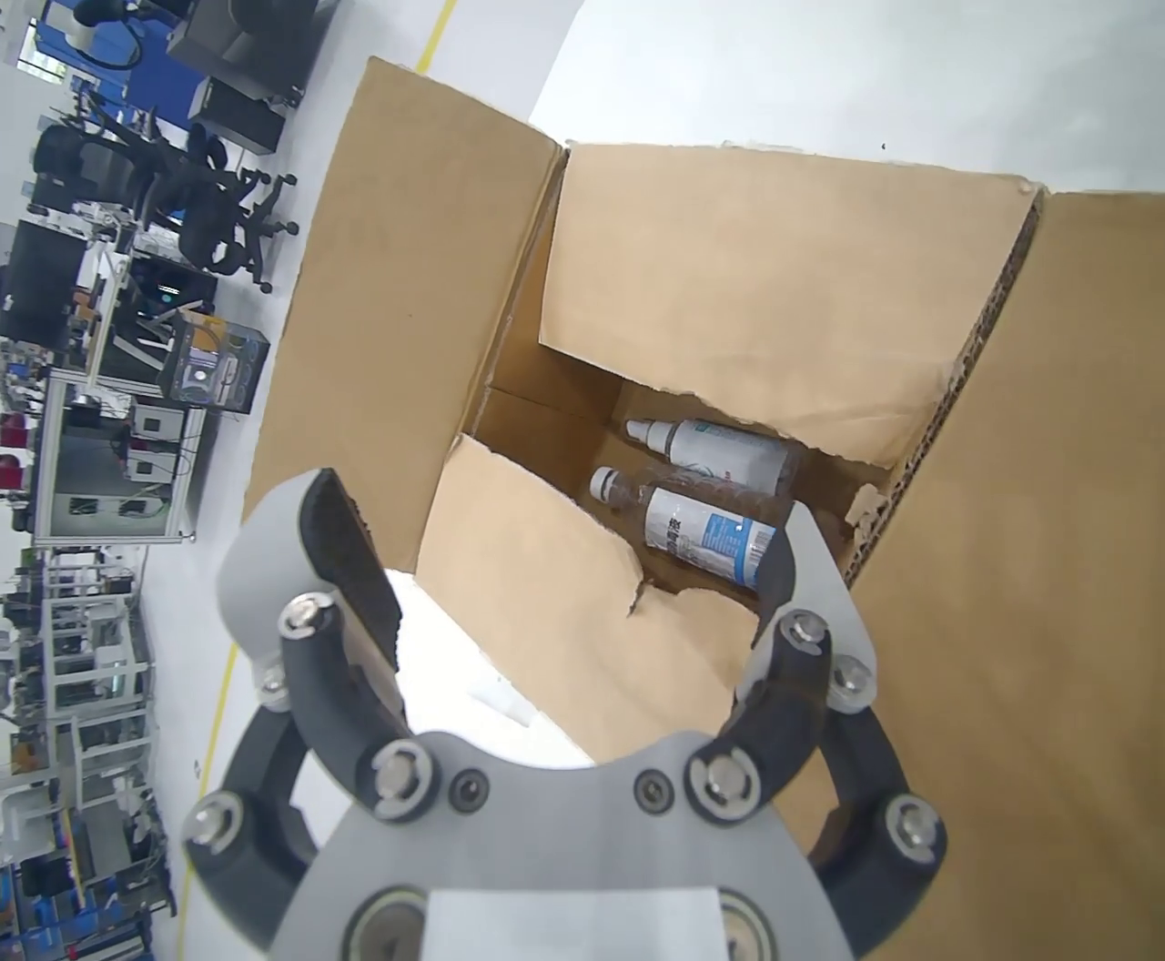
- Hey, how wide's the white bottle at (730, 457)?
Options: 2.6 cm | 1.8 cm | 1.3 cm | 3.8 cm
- 3.8 cm
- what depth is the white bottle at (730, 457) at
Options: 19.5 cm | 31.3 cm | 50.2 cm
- 31.3 cm
